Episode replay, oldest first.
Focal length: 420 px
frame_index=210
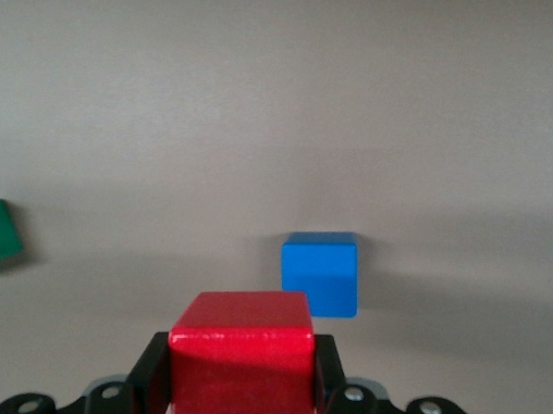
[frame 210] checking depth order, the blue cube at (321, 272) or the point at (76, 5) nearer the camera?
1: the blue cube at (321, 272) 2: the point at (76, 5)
1: the blue cube at (321, 272)
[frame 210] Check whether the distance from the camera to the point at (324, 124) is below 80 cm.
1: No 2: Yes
2: Yes
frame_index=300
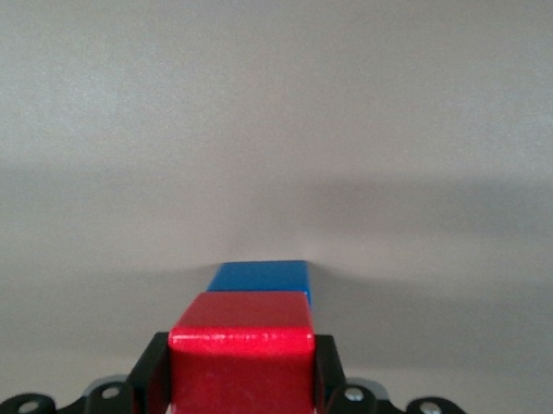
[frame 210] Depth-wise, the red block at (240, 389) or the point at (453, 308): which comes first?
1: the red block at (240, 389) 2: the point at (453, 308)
1: the red block at (240, 389)
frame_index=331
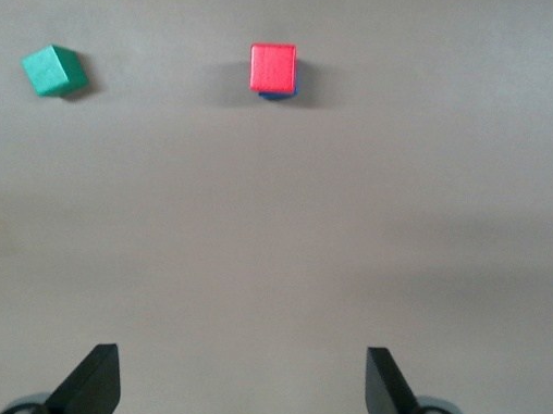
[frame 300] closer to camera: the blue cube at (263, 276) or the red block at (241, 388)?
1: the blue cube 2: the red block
2: the red block
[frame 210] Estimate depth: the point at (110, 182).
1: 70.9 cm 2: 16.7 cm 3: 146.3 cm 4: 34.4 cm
4: 34.4 cm
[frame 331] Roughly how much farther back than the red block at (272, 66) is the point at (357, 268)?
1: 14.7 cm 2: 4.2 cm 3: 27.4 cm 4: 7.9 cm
1: 14.7 cm
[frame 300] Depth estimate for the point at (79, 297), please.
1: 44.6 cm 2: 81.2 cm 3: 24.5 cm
3: 24.5 cm
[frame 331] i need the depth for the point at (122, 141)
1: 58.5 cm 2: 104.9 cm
1: 58.5 cm
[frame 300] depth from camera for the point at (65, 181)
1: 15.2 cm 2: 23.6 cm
2: 23.6 cm
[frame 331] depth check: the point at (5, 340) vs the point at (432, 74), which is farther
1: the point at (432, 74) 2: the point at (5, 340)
2: the point at (5, 340)
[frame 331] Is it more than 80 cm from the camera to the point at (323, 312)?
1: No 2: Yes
1: No
